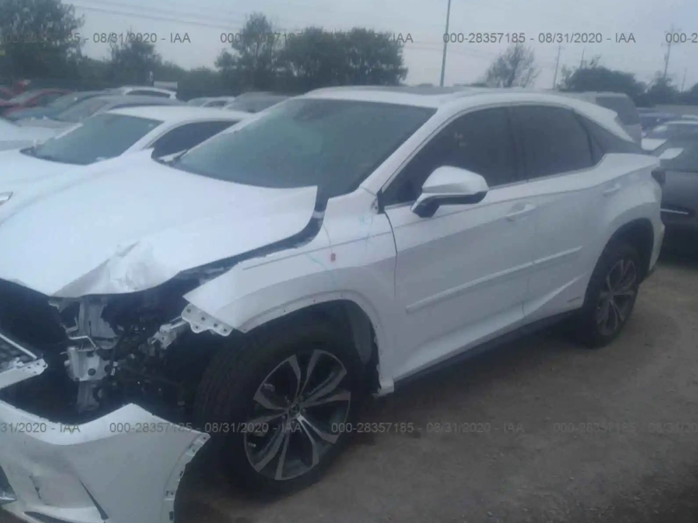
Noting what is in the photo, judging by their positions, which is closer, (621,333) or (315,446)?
(315,446)

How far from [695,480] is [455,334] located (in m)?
1.40

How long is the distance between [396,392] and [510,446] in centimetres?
78

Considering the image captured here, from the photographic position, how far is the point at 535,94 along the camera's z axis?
4555 mm

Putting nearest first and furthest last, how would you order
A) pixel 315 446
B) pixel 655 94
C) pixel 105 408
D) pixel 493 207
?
1. pixel 105 408
2. pixel 315 446
3. pixel 493 207
4. pixel 655 94

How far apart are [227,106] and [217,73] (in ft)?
64.9

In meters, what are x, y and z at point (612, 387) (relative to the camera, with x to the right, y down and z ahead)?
(1.72, 0.82, 4.59)

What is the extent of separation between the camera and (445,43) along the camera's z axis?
19.2 metres

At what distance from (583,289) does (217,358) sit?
2.85 meters

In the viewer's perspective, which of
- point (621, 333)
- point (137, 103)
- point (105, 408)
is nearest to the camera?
point (105, 408)

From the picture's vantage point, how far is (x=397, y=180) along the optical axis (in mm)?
3431

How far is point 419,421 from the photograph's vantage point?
395 cm

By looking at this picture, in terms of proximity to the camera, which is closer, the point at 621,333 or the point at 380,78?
the point at 621,333

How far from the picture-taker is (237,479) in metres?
2.94

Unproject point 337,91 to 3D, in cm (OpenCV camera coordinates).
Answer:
(-7, -109, 445)

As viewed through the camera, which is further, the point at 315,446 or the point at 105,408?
the point at 315,446

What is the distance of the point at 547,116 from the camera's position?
4.51 m

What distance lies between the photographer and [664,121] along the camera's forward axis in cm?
2210

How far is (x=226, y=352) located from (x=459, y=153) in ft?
5.85

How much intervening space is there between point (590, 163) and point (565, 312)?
1.01 meters

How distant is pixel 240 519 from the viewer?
9.83 ft

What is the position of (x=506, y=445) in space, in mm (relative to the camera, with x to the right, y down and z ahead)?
(849, 998, 3780)

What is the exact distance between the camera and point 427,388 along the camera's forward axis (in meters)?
4.35
